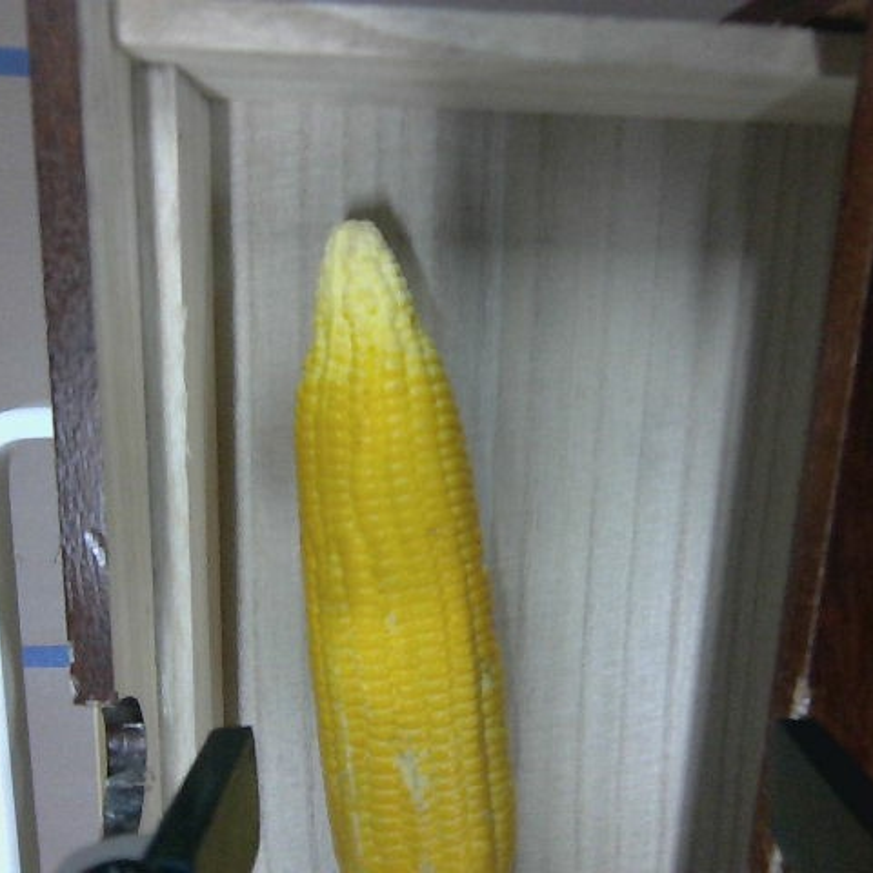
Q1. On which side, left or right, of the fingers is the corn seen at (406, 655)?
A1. Left

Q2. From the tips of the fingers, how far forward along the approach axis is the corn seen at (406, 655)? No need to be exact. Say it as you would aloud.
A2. Four centimetres

